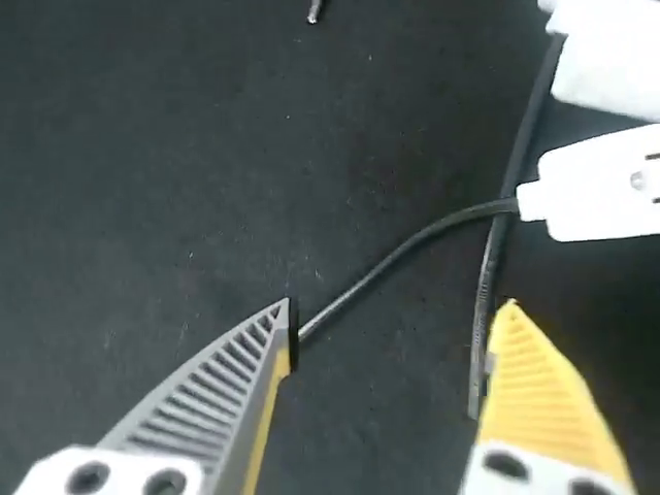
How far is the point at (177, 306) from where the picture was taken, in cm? 21.1 cm
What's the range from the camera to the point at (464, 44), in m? 0.168 m
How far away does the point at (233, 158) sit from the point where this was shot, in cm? 20.3 cm
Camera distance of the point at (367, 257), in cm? 17.9 cm
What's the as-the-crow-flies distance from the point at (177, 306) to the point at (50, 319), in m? 0.081 m
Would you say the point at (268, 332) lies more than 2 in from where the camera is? Yes
